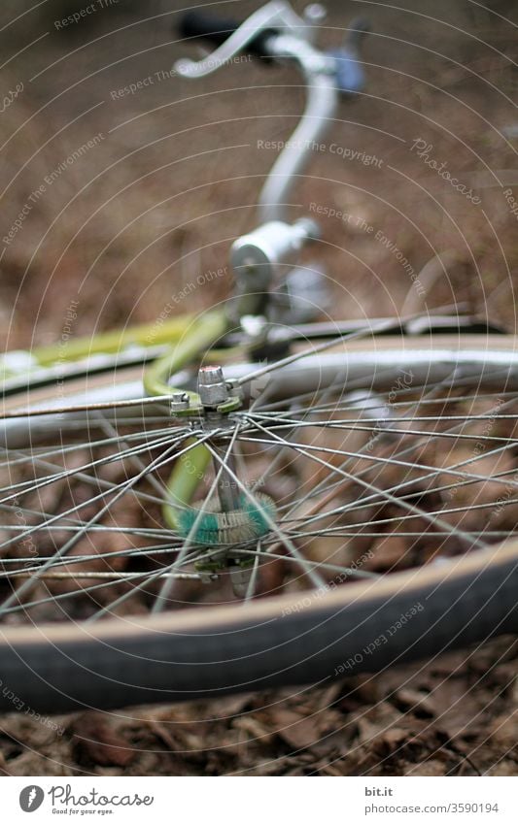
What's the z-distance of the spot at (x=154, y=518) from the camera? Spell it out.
one hundred fifty-two centimetres

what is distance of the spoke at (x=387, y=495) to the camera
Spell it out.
one hundred seven centimetres

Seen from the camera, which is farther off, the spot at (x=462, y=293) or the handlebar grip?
the spot at (x=462, y=293)

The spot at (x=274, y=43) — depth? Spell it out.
one hundred thirty-six centimetres

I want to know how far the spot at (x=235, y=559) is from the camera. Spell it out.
one hundred eight centimetres

